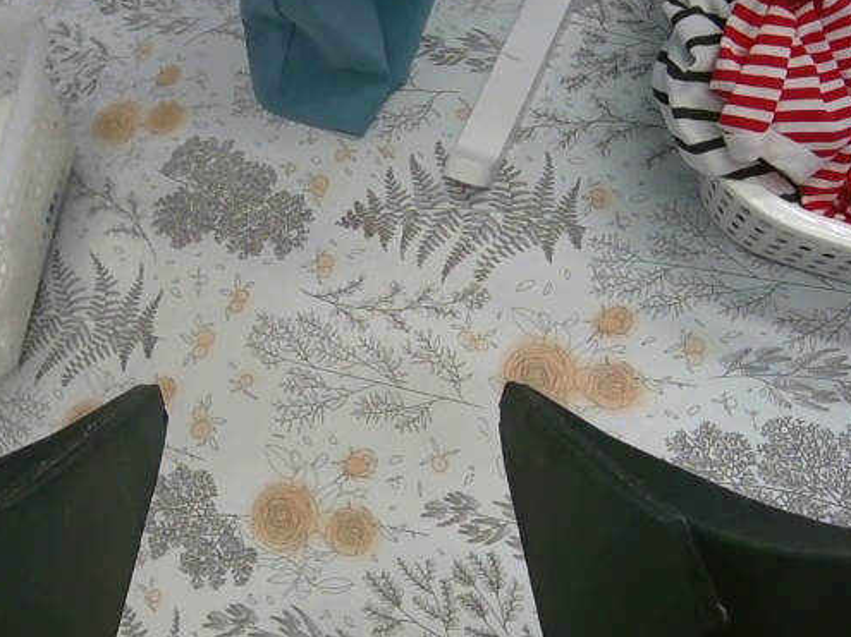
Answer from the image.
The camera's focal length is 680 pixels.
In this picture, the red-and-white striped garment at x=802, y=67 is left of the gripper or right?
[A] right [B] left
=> A
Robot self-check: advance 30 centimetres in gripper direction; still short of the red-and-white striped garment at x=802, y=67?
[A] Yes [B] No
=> B
